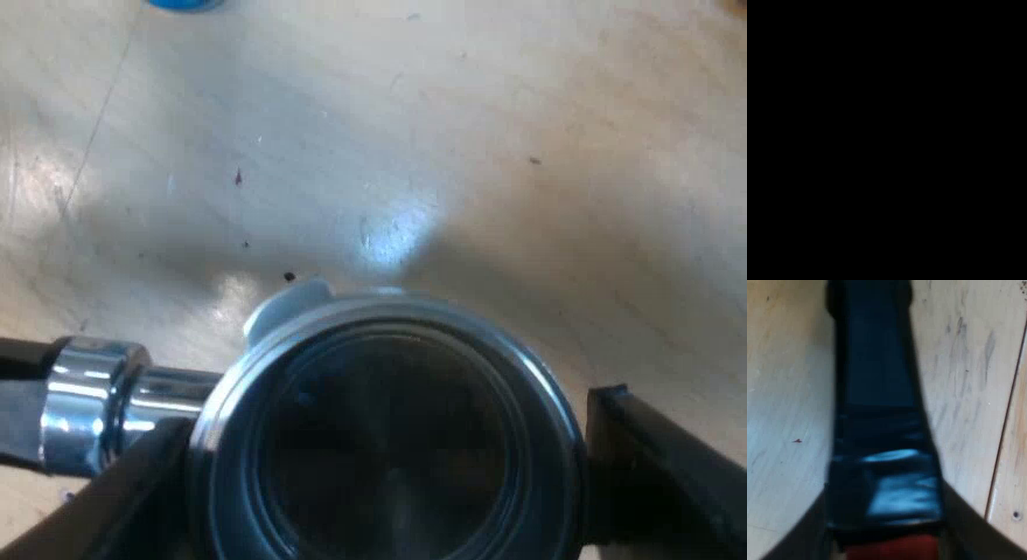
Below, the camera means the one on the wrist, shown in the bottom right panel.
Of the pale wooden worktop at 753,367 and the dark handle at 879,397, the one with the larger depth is the pale wooden worktop.
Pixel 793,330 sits 9.5in from the camera.
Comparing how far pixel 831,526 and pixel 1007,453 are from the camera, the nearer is pixel 831,526.
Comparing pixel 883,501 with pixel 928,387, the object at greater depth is pixel 928,387.
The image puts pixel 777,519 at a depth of 8.1in.
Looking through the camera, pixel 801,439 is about 8.7in away.
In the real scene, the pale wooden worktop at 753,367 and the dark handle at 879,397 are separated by 6.7in, point to point.
